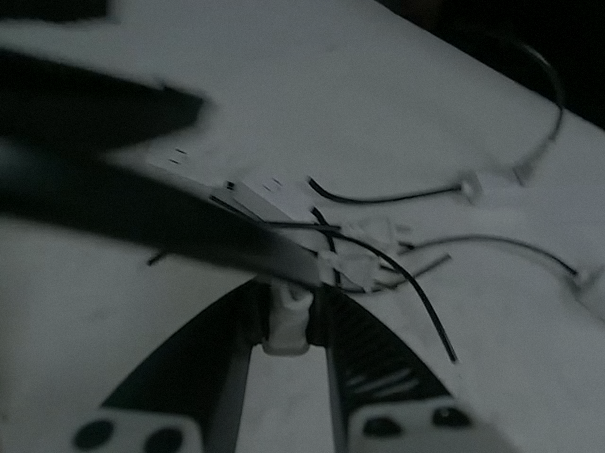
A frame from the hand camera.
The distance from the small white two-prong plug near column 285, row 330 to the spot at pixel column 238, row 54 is 0.369 m.
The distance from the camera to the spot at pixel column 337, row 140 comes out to 0.364 m.
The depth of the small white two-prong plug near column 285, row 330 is 0.123 m.
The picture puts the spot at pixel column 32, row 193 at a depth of 0.046 m.
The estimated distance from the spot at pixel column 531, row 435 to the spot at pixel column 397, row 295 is 0.104 m.
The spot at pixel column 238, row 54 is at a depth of 0.429 m.
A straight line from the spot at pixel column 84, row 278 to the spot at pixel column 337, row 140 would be 0.218 m long.
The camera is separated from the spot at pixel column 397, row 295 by 0.280 m.
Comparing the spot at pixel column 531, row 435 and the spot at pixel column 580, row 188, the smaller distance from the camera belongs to the spot at pixel column 531, row 435.
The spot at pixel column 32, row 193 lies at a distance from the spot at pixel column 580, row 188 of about 0.405 m.
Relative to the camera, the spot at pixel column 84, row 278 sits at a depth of 0.267 m.
